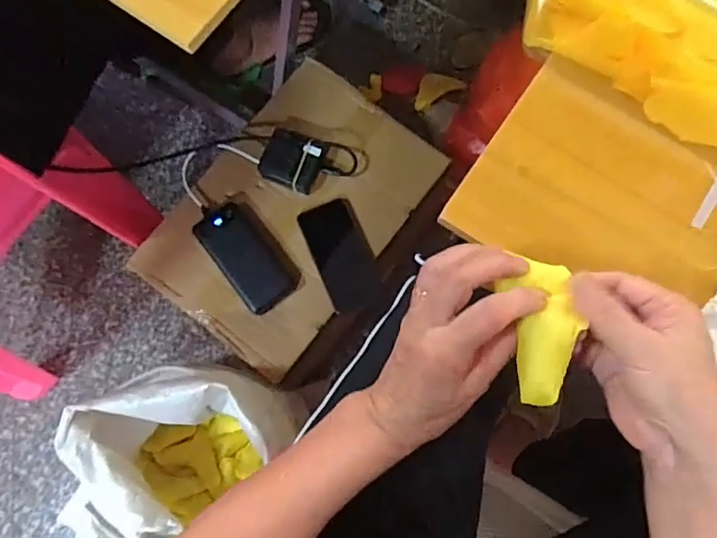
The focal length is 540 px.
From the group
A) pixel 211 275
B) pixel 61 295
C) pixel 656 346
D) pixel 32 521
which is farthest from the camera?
pixel 61 295

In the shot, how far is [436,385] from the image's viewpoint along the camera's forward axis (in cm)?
31.2

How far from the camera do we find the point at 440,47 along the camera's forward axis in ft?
3.52

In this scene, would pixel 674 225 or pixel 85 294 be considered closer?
pixel 674 225

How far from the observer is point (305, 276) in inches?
30.48

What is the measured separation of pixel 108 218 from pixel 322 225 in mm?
301

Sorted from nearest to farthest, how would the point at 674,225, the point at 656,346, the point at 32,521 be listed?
1. the point at 656,346
2. the point at 674,225
3. the point at 32,521

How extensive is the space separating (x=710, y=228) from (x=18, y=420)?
1.02m

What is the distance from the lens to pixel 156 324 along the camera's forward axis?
3.107 feet

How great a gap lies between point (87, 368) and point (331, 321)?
46.7 cm

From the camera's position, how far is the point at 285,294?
76.6cm

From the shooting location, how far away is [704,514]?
0.27 metres

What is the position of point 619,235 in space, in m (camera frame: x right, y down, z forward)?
(0.219, -0.028, 0.441)

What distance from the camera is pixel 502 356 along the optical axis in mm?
326

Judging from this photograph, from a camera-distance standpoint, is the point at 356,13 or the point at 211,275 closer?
the point at 211,275

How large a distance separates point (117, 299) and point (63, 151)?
12.96 inches

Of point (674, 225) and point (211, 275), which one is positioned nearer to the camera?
point (674, 225)

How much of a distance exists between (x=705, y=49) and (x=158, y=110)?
0.92 metres

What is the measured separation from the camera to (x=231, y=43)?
104.6cm

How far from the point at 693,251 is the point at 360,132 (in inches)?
20.53

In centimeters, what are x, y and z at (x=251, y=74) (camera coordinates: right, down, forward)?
(-20.4, -37.0, 108.0)

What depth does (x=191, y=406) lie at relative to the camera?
648mm

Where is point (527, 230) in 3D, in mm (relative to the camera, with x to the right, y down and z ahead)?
(144, -32, 449)
